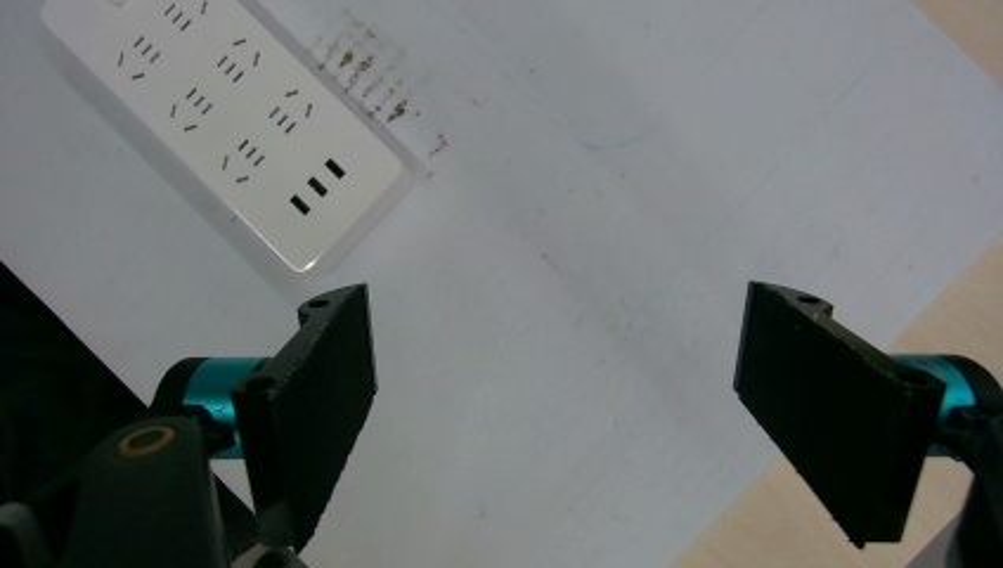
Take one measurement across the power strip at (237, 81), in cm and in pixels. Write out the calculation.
Physical span ≈ 8.6 cm
Endpoints: (170, 149), (279, 40)
Span in pixels = √((279 − 170)² + (149 − 40)²) = 154 px
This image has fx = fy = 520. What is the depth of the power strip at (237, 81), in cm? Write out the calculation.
Depth = focal length × physical span ÷ span in pixels = 520 × 8.6 ÷ 154 = 29.0 cm
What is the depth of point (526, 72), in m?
0.308
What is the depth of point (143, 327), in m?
0.314
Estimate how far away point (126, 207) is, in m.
0.314
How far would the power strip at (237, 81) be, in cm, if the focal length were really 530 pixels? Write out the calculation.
Depth = focal length × physical span ÷ span in pixels = 530 × 8.6 ÷ 154 = 29.6 cm
